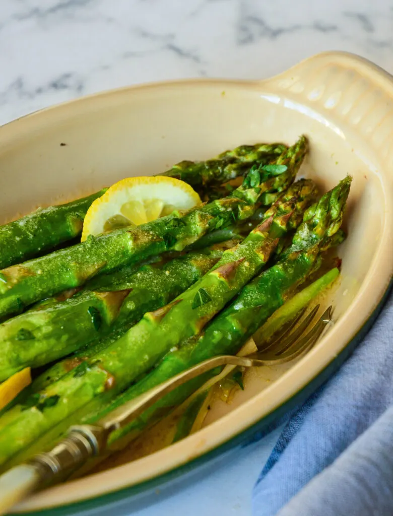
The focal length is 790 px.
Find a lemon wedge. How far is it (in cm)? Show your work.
Position in the image: (137, 202)
Endpoints: (84, 220), (190, 187)
Size in pixels = sqrt((190 - 84)^2 + (220 - 187)^2) = 111 px
Actual size: about 5.0 cm
Depth = focal length * actual size / size in pixels = 790 * 5.0 / 111 = 35.6 cm
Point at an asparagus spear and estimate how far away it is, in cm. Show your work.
Position in the image: (239, 314)
Endpoints: (111, 442), (350, 181)
Size in pixels = sqrt((350 - 111)^2 + (442 - 181)^2) = 354 px
Actual size: about 14.2 cm
Depth = focal length * actual size / size in pixels = 790 * 14.2 / 354 = 31.7 cm
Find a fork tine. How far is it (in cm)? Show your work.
Position in the image: (309, 337)
Endpoints: (285, 361), (331, 306)
Size in pixels = sqrt((331 - 285)^2 + (361 - 306)^2) = 72 px
Actual size: about 2.9 cm
Depth = focal length * actual size / size in pixels = 790 * 2.9 / 72 = 31.8 cm
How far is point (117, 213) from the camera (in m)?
0.351
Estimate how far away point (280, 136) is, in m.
0.389
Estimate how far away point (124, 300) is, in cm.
31.1
